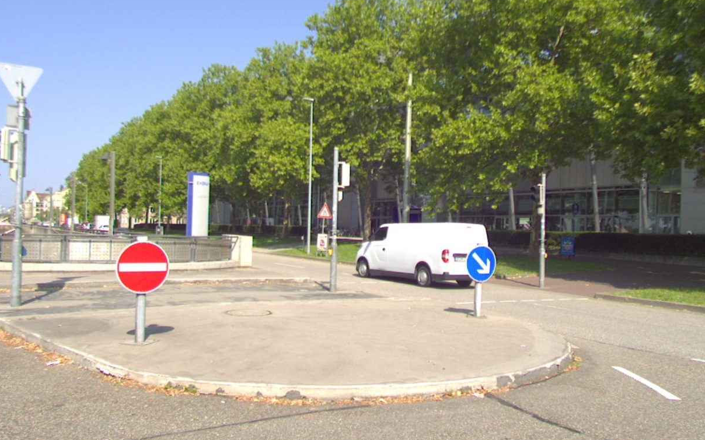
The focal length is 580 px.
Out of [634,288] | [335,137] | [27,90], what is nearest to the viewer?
[27,90]

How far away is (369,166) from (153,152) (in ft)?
135

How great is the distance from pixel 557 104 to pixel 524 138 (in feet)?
7.37

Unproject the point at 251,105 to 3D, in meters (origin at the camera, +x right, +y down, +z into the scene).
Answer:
(-8.50, -9.34, 48.75)

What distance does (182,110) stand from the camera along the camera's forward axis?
5836 cm

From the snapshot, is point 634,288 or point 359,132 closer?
point 634,288

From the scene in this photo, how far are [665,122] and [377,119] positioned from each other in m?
21.8

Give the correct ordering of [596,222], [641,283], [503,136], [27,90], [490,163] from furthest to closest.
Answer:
[596,222] → [490,163] → [503,136] → [641,283] → [27,90]

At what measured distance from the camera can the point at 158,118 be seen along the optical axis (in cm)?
7146

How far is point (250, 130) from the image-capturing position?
4493cm

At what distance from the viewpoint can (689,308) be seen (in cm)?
1379

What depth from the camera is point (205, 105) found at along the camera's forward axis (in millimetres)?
58286

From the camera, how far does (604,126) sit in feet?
73.4

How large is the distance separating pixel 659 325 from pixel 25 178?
12.4m

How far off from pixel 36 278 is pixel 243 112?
1248 inches

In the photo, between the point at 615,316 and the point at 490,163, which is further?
the point at 490,163

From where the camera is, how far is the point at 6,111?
10688mm

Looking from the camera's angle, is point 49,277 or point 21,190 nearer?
point 21,190

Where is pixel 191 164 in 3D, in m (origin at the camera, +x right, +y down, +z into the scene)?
(-15.96, -5.35, 57.52)

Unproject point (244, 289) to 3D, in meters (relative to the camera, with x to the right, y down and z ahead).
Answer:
(-2.73, 1.72, 14.80)

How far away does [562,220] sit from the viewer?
50.5 m

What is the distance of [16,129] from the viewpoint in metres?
10.7

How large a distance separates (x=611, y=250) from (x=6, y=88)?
2998 cm
